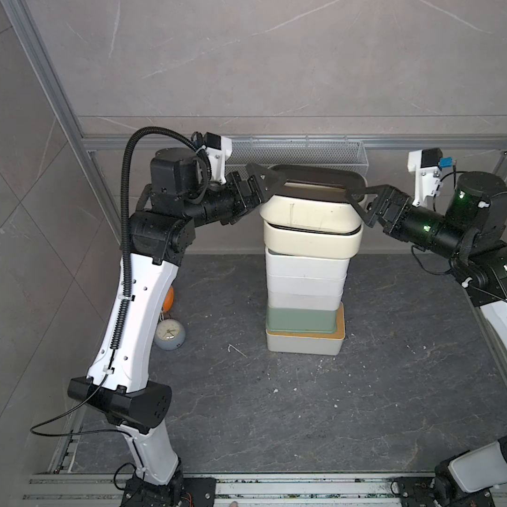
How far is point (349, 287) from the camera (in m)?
1.14
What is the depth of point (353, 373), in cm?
94.4
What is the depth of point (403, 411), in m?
0.88
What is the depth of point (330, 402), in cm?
89.1
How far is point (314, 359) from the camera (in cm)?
96.9
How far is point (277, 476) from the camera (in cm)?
78.0
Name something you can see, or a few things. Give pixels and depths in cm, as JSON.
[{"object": "green tissue box", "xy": [278, 319], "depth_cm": 88.5}, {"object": "front bamboo lid tissue box", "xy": [279, 286], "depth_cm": 78.1}, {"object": "small bamboo lid tissue box", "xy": [289, 300], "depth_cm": 82.7}, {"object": "large bamboo lid tissue box", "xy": [311, 343], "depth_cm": 93.2}]
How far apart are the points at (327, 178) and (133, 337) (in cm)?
44.0
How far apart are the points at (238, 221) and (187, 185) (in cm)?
17.7
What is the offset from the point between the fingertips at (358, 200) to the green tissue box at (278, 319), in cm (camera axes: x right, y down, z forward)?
-14.1, 24.2, 27.9
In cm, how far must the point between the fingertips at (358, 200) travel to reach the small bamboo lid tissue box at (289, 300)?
31.4
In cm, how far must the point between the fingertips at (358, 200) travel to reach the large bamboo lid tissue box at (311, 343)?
45.5
